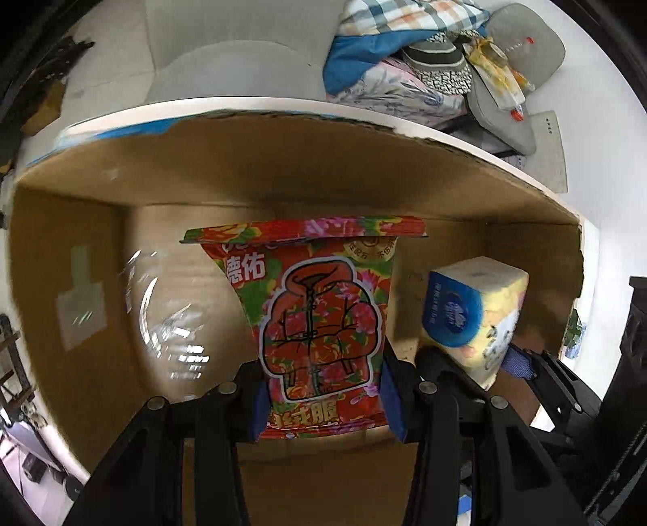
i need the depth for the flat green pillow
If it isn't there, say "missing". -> missing
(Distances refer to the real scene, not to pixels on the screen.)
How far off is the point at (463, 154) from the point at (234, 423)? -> About 12.0 cm, straight-line.
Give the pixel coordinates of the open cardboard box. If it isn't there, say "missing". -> (282, 170)
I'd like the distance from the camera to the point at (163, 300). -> Looks like 14.5 cm.
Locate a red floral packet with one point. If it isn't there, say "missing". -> (319, 316)
